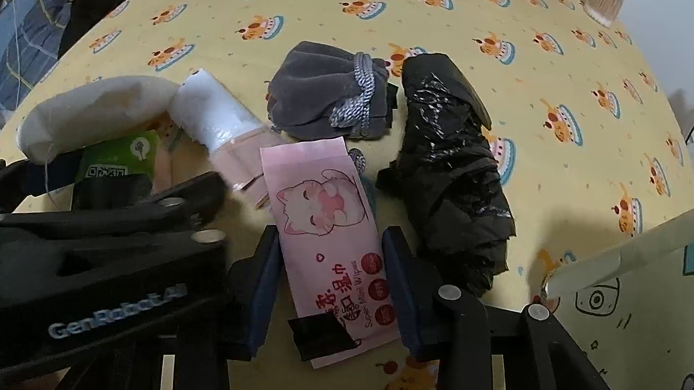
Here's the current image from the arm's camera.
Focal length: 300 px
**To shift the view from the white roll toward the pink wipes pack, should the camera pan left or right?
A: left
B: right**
B

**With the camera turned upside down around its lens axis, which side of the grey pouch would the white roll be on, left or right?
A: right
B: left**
A

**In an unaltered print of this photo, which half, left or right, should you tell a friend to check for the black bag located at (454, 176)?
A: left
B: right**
B

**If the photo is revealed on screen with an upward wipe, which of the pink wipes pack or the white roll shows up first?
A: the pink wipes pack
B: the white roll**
A

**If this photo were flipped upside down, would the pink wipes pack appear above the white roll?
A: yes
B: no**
A

